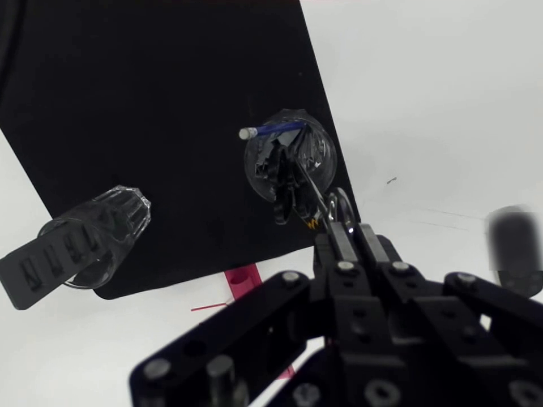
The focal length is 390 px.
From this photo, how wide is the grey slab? 5.0 cm, roughly.
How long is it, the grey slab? Looks like 8.4 cm.
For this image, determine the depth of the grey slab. Looks like 36.0 cm.
